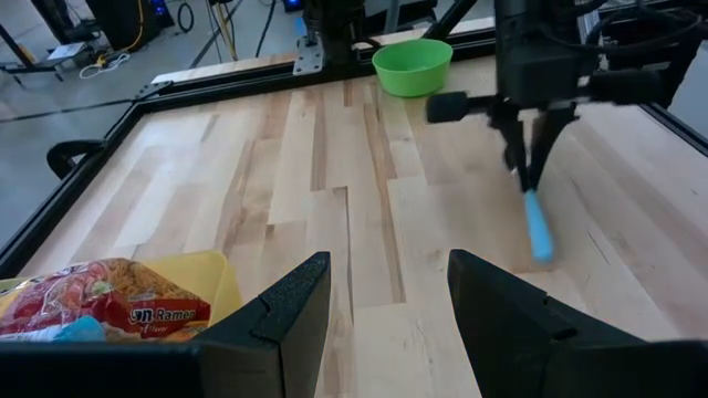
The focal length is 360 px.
left or right from the gripper to the blue handle at [539, 232]: right
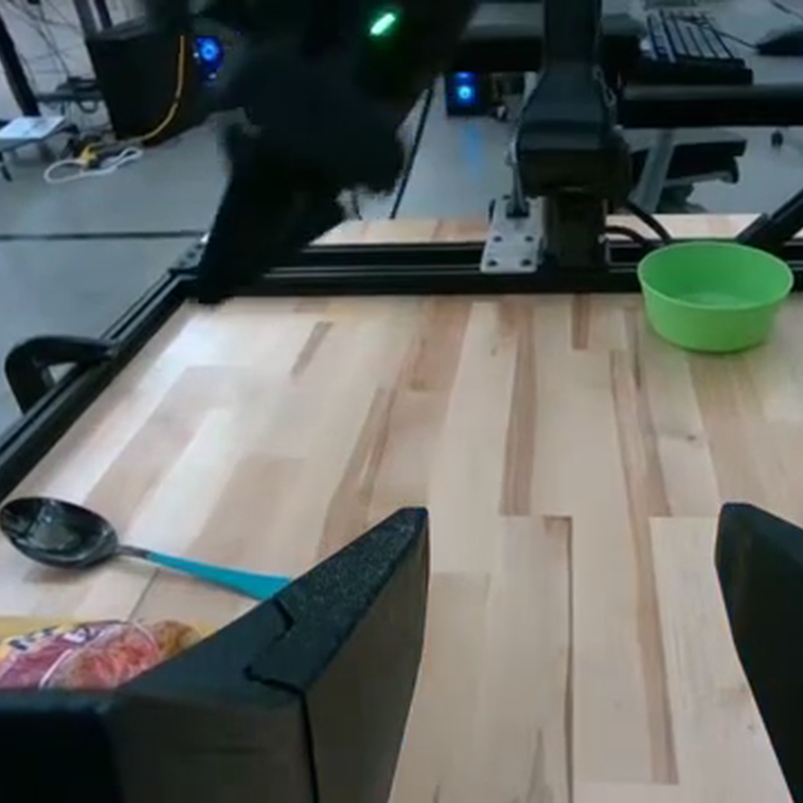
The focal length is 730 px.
left or right from the gripper to the dark shiny spoon: left
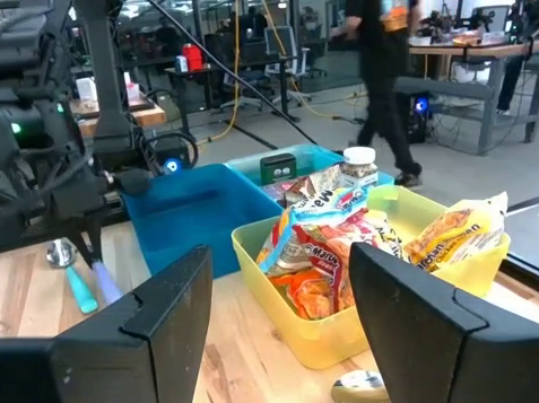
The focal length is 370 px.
left or right from the gripper to the yellow bin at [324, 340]: right
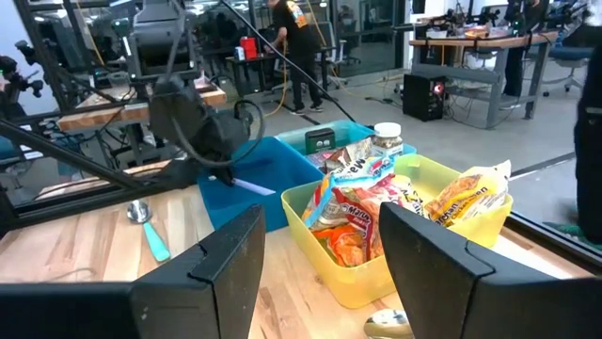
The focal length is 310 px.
left or right from the gripper to the blue handle: left
